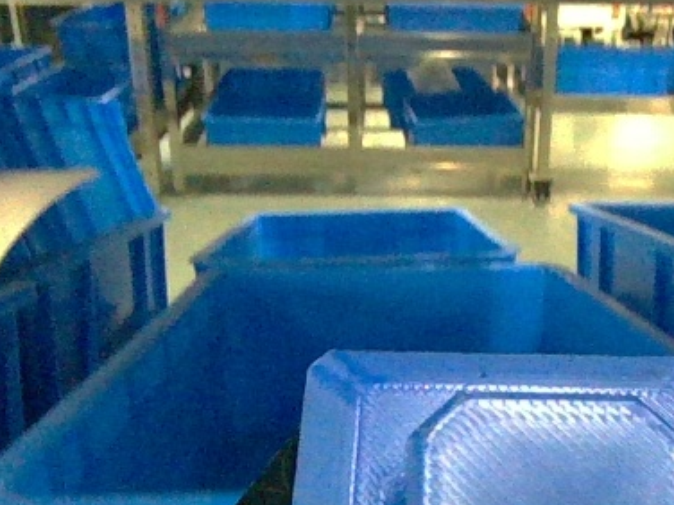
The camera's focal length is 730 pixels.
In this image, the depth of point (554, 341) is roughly 607 millimeters.
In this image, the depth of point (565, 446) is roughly 63 millimeters.
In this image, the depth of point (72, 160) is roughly 830 millimeters.
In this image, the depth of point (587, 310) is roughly 526 millimeters.
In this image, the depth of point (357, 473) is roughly 64 millimeters.
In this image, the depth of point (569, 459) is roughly 63 millimeters.
